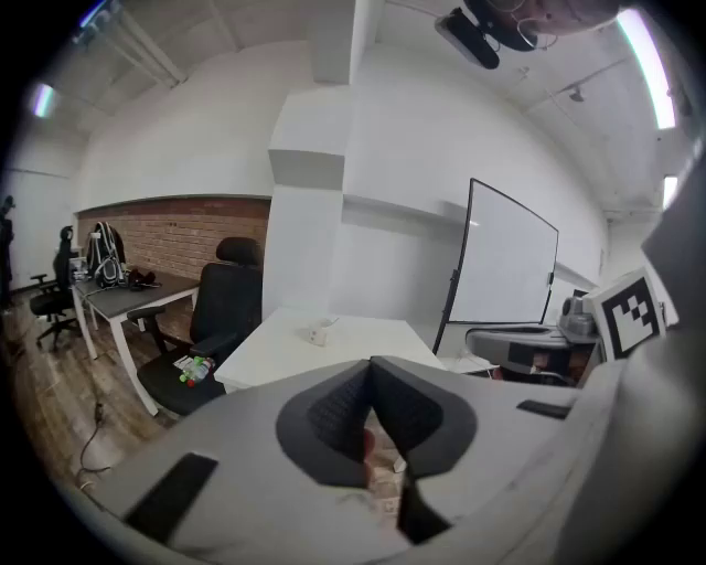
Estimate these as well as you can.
Q: What distance separates the black chair located at x=221, y=321 from the camera? Tell me briefly. (Use "n/a" if it's out of view.)
A: That's 81.9 centimeters.
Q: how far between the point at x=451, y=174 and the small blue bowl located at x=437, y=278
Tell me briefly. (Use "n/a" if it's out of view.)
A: n/a
